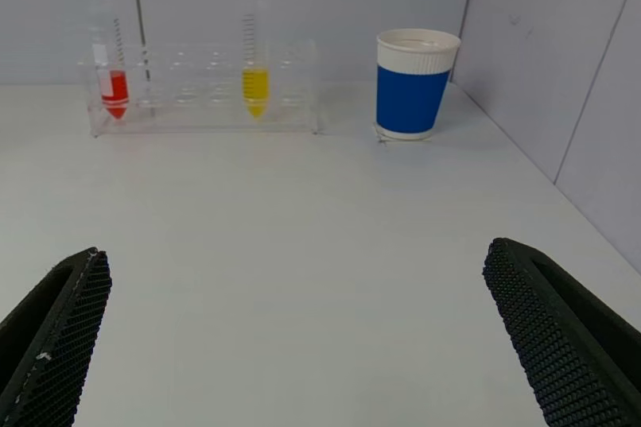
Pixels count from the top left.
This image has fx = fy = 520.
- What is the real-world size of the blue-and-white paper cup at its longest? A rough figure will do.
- 11 cm
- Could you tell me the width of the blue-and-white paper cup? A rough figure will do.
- 6 cm
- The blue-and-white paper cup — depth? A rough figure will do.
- 46 cm
